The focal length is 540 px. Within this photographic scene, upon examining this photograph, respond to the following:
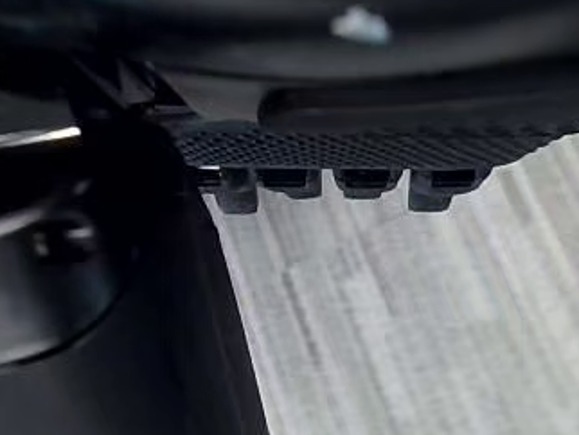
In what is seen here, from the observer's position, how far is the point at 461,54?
59mm

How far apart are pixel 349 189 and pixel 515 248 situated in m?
0.532

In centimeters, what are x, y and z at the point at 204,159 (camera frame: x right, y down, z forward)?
(-1.3, -0.9, 8.4)

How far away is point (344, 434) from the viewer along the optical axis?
592 mm

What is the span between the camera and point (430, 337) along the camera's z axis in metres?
0.590

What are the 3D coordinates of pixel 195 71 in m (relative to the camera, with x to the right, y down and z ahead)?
(-0.010, -0.015, 0.058)

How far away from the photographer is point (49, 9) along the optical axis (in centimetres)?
5.2

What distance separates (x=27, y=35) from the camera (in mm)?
54

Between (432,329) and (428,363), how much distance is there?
0.038m

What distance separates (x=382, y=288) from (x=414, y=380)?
110mm

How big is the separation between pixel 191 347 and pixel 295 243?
61.8 cm

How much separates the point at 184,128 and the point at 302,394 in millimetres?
594

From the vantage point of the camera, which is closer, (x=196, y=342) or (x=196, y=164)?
(x=196, y=342)

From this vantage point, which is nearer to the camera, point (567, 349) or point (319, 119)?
point (319, 119)

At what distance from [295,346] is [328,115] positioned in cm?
59.7

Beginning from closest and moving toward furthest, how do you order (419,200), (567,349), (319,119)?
(319,119) < (419,200) < (567,349)

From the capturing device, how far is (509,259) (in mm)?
584

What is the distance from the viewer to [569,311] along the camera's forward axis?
550 mm

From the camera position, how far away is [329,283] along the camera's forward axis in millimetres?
646

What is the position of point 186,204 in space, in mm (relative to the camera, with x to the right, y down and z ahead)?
(-12, -1, 62)

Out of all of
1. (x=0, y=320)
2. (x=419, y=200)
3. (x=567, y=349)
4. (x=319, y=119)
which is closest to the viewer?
(x=0, y=320)

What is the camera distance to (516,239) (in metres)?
0.587

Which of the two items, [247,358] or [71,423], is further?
[247,358]
